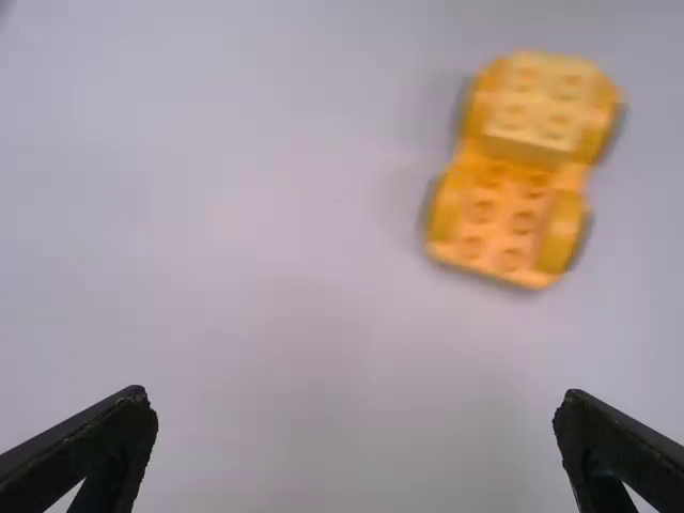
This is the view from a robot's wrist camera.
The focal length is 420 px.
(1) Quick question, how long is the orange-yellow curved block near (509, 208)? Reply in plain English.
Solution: The longest side of the orange-yellow curved block near (509, 208) is approximately 93 millimetres.
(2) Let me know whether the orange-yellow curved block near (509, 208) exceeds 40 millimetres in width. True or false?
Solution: true
